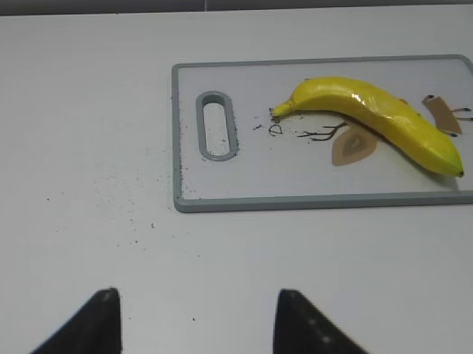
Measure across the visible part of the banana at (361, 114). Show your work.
True size: about 16.0 cm
Edge pixels: (294, 91), (455, 146)
Apparent size = sqrt((455 - 294)^2 + (146 - 91)^2) = 170 px
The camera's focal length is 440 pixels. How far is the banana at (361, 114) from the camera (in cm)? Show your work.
Distance from the camera = focal length * true size / apparent size = 440 * 16.0 / 170 = 41.4 cm
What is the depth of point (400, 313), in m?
0.344
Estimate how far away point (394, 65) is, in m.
0.532
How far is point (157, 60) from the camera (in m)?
0.569
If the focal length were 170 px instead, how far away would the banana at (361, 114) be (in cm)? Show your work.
Distance from the camera = focal length * true size / apparent size = 170 * 16.0 / 170 = 16.0 cm
